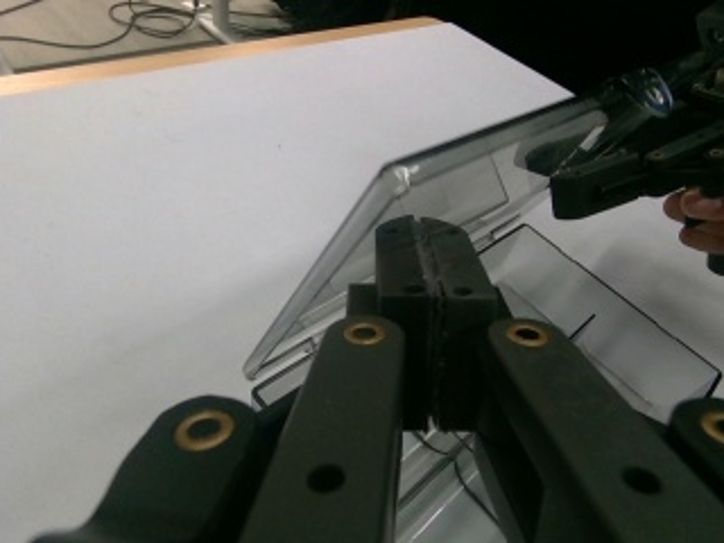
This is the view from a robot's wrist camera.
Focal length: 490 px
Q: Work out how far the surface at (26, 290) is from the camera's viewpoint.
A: 24.0 centimeters
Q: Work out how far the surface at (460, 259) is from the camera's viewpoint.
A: 9.9 centimeters
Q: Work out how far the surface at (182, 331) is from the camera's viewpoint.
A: 24.1 centimeters
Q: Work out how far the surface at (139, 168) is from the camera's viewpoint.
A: 31.5 centimeters
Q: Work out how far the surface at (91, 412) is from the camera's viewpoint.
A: 20.7 centimeters
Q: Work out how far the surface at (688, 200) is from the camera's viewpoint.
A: 23.8 centimeters
